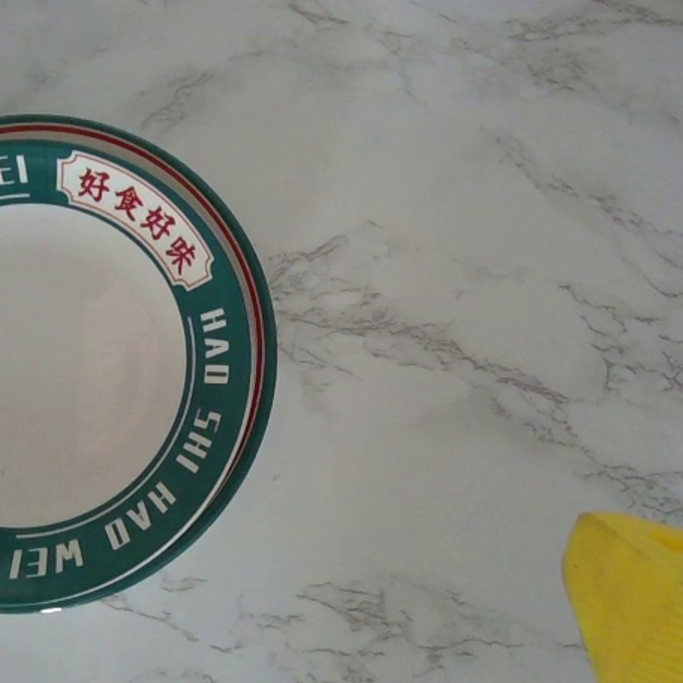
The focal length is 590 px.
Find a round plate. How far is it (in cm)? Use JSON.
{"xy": [33, 328], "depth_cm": 24.0}
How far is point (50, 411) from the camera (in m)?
0.236
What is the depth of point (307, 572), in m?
0.254
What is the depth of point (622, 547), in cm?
8.1
